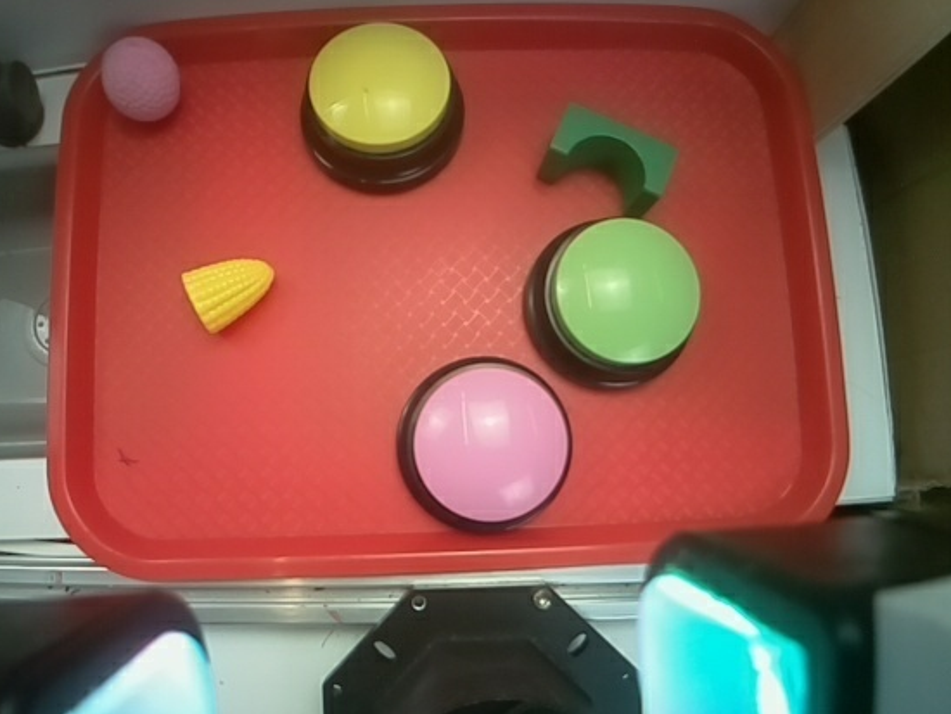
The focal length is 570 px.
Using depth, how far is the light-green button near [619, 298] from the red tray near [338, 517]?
17.9 cm
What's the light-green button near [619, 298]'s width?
7.4 cm
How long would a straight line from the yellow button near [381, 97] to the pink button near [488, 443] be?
18.1 cm
